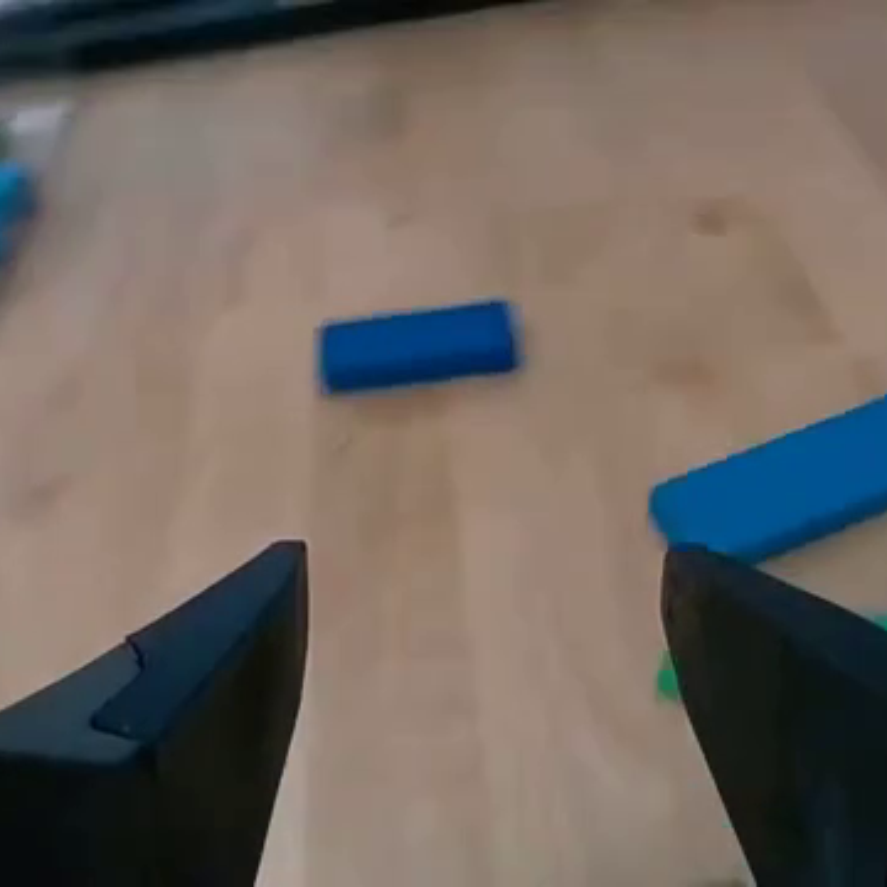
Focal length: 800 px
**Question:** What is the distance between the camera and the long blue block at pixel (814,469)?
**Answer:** approx. 23.1 centimeters

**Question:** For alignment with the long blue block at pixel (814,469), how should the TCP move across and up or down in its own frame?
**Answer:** right: 10.5 centimeters and down: 2.9 centimeters

